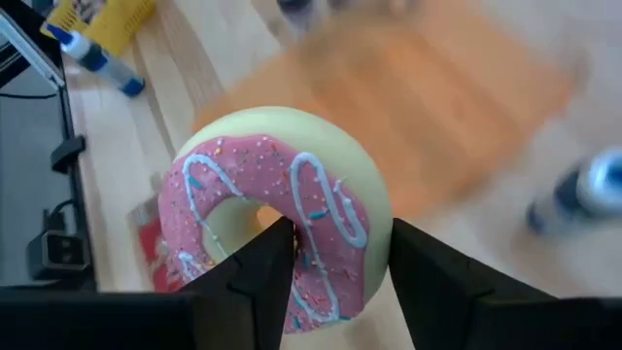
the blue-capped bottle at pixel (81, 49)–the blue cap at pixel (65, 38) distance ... 1.7 cm
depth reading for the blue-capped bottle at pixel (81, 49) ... 36.6 cm
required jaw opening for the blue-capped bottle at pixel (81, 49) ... 3.1 cm
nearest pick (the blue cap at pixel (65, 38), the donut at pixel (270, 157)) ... the donut
